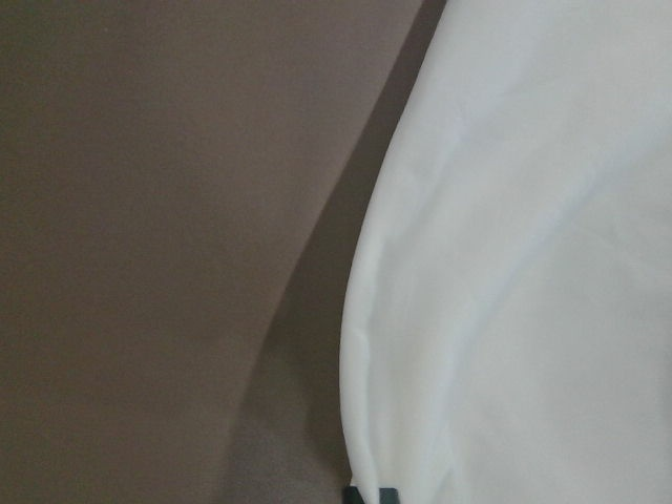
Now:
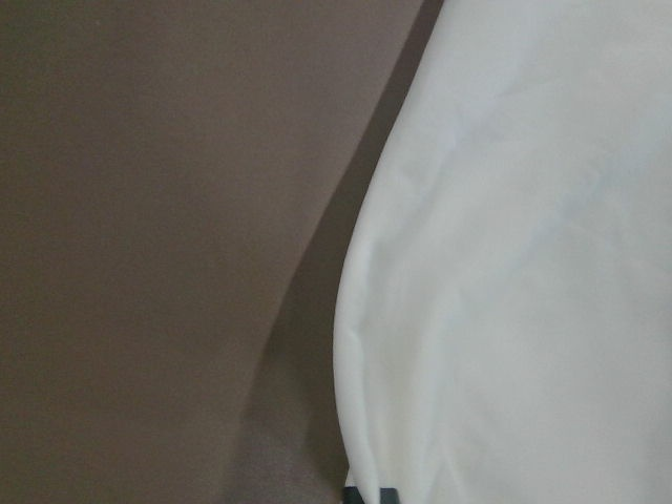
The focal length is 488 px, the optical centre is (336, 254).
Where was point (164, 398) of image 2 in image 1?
[165, 392]
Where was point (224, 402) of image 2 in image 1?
[223, 397]
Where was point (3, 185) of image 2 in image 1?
[14, 184]
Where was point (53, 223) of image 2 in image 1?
[60, 220]
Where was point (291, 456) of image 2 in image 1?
[289, 451]
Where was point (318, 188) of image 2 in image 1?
[317, 188]
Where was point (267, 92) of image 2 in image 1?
[267, 96]
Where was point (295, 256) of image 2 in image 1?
[294, 254]
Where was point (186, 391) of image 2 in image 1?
[186, 385]
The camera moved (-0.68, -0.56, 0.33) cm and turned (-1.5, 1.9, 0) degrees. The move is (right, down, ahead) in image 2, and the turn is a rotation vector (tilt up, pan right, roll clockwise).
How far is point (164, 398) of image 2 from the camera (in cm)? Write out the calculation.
Same point in image 1: (165, 392)
Lens distortion: small
Corrected for the turn = (165, 392) rotated by (1.5, -1.9, 0) degrees = (148, 380)
Shift in y = 380 - 398 = -18 px
Pixels from centre = 380 - 254 = 126 px
Depth = (focal length × move down - pixels from centre × move ahead) / shift = (488 × (-0.56) - 126 × 0.33) / (-18) = (-273.28 - 41.58) / (-18) = -314.86 / (-18) = 17.5 cm
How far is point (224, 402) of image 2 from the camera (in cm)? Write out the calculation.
Same point in image 1: (223, 397)
Lens distortion: small
Corrected for the turn = (223, 397) rotated by (1.5, -1.9, 0) degrees = (207, 384)
Shift in y = 384 - 402 = -18 px
Pixels from centre = 384 - 254 = 130 px
Depth = (focal length × move down - pixels from centre × move ahead) / shift = (488 × (-0.56) - 130 × 0.33) / (-18) = (-273.28 - 42.9) / (-18) = -316.18 / (-18) = 17.6 cm
